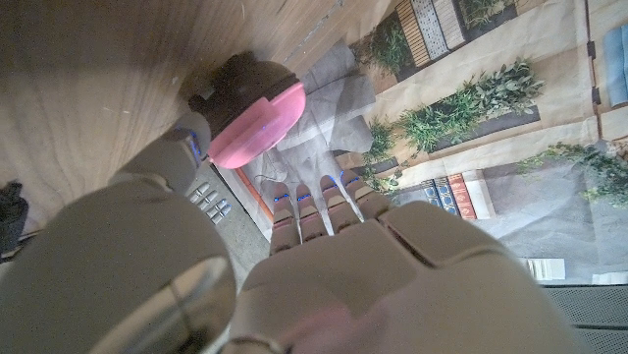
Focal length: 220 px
farther from viewpoint point x=559, y=283 vs the press at pixel x=257, y=123 ... point x=559, y=283
far object point x=133, y=29 vs point x=324, y=149 ... point x=324, y=149
distance between point x=540, y=178 and the press at pixel x=257, y=123 ... 63.0 centimeters
range to point x=540, y=178 ... 48.2 centimeters
